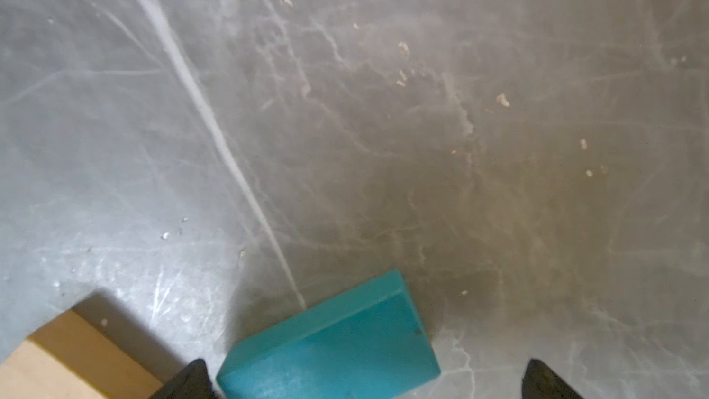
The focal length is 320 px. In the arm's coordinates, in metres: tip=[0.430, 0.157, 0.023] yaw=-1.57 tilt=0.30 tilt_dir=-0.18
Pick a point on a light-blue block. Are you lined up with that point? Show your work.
Light-blue block: at (346, 355)
Going straight down, the gripper lands at: (355, 376)
Offset right in the picture ≈ -0.002 m
Offset up in the picture ≈ 0.009 m
Picture right, in the arm's axes = (cos(yaw), sin(yaw)) = (cos(-1.57), sin(-1.57)) = (0.001, -1.000)
Picture up, in the arm's axes = (-sin(yaw), cos(yaw)) = (1.000, 0.001)
Move = offset right × picture right + offset up × picture up = -0.002 × (0.001, -1.000) + 0.009 × (1.000, 0.001) = (0.009, 0.002) m
Goal = tip + move = (0.430, 0.157) + (0.009, 0.002) = (0.439, 0.159) m
Distance to move = √(0.009² + 0.002²) = 0.009 m
Lined up (within 0.02 m)? 0.009 < 0.02, so yes
